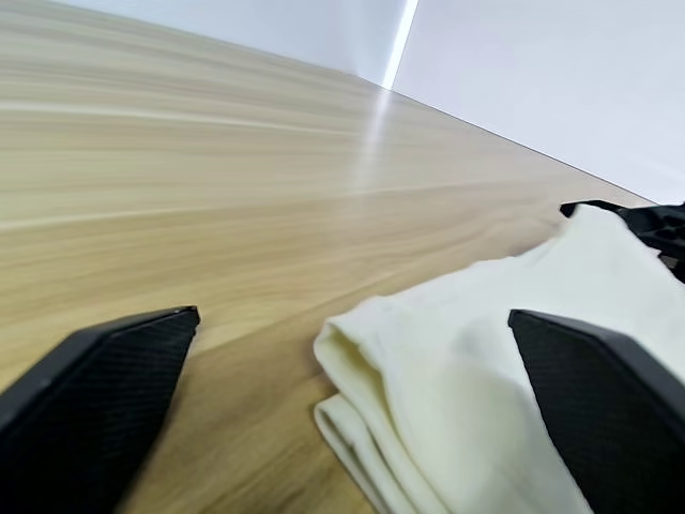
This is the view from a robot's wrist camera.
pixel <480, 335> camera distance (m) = 0.114
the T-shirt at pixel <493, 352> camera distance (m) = 0.108
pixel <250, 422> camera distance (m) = 0.092
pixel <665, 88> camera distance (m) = 0.533
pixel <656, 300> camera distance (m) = 0.160
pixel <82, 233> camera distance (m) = 0.128
